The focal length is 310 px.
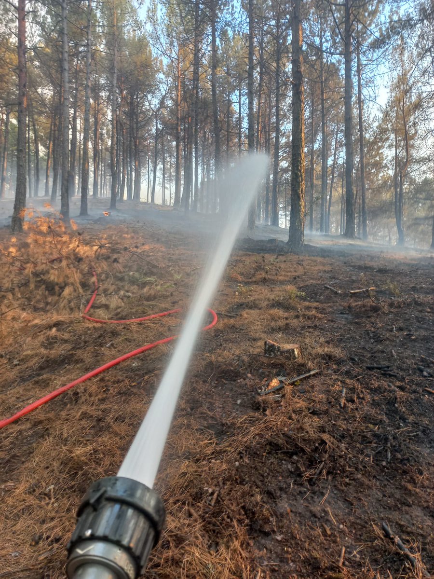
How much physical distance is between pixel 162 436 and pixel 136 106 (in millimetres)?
25223

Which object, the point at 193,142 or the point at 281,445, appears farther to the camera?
the point at 193,142

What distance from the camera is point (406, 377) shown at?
229cm

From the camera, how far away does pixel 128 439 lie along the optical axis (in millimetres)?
1898

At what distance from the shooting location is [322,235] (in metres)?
18.2

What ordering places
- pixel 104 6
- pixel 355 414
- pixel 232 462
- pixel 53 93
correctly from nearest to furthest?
pixel 232 462, pixel 355 414, pixel 104 6, pixel 53 93

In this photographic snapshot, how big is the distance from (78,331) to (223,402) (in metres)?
2.45

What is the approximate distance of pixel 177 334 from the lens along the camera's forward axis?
3.51m

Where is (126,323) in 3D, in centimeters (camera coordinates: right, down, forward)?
(-117, 43, 394)

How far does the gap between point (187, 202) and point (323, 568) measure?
20.2 m

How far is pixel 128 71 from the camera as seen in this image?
64.5ft

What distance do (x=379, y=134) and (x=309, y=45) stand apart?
1531 cm

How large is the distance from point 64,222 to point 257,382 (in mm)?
11923

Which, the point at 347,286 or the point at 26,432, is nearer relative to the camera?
the point at 26,432

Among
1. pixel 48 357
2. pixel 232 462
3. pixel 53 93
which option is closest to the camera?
pixel 232 462

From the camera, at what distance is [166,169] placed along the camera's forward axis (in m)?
44.2

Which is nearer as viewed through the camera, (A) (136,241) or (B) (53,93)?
(A) (136,241)

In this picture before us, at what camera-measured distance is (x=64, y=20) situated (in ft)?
39.1

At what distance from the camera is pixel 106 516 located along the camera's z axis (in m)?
0.84

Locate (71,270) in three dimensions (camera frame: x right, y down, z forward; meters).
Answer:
(-2.51, -0.33, 5.28)

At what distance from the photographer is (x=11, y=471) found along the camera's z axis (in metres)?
1.80

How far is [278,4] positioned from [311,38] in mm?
2145

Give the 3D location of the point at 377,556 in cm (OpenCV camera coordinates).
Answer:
(61, 101, 117)
